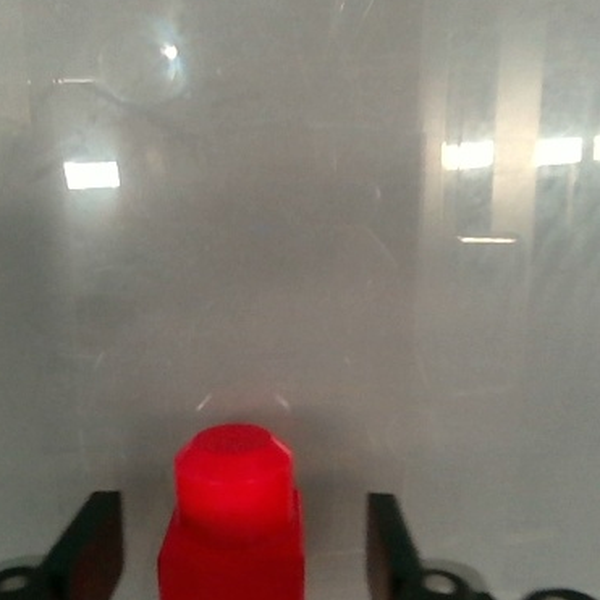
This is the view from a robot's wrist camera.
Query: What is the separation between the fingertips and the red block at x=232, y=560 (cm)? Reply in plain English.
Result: The straight-line distance between the gripper tips and the red block at x=232, y=560 is 3.6 cm.
